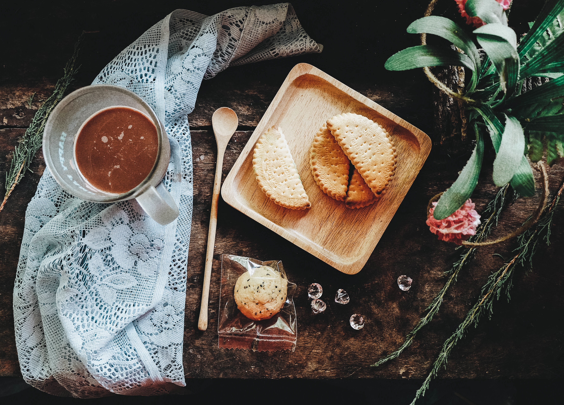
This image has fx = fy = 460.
Straight-line distance, the ceramic mug at [65, 149] to the clear plastic bag at [247, 326] in cm?

~21.4 cm

Distance, the square wooden plate at [326, 212] to the dried cedar sprig at [458, 265] in cm?

I'd say 12.8 cm.

Estimate the distance that separates the biscuit at [365, 149] and point [133, 250]. (in cm)

Estimated: 22.0 cm.

